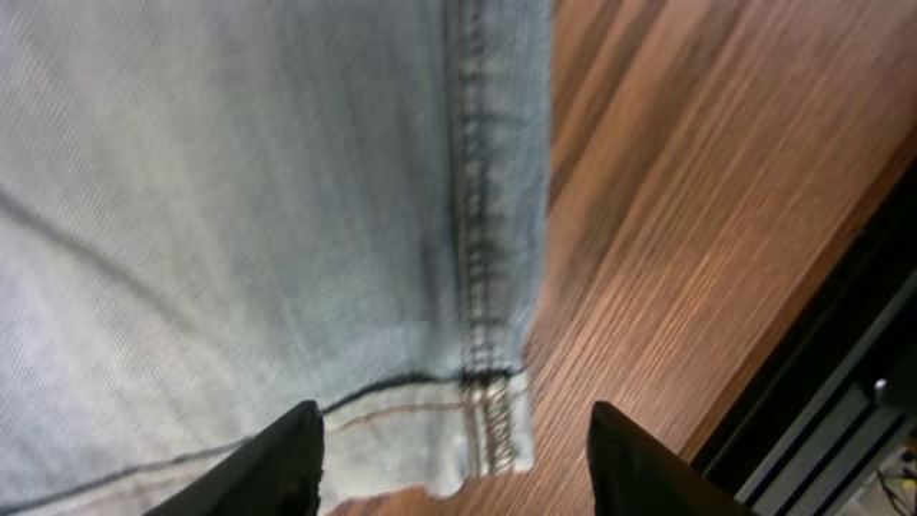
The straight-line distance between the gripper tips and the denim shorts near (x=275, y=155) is 6.9 cm.
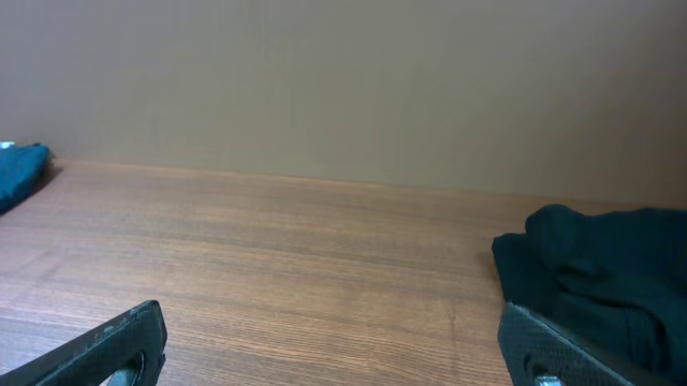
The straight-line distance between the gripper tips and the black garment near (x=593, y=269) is 31.3 cm.
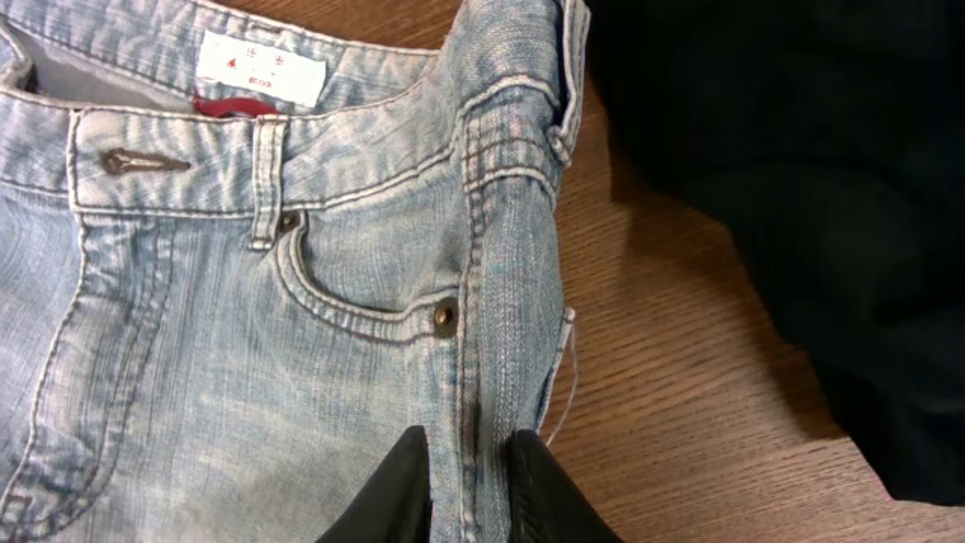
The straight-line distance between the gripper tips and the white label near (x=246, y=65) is 17.9 cm.
